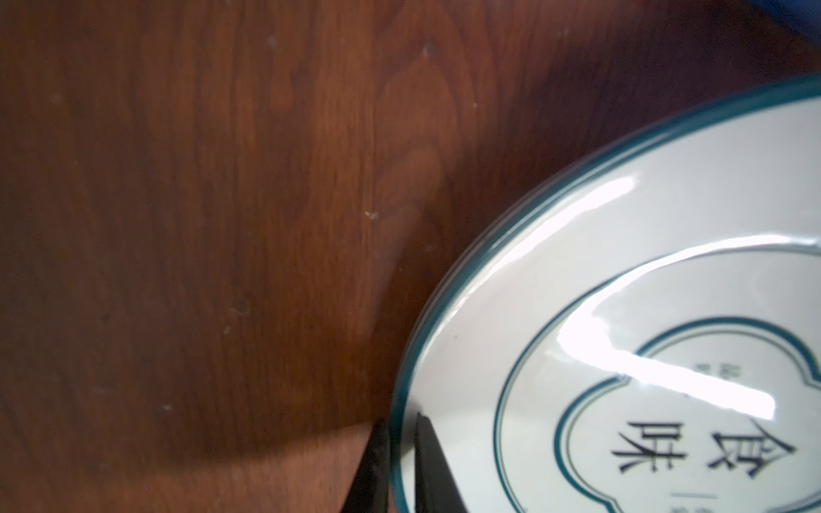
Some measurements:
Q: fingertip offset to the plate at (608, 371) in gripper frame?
Estimate: 6.5 cm to the right, 2.0 cm up and 0.5 cm forward.
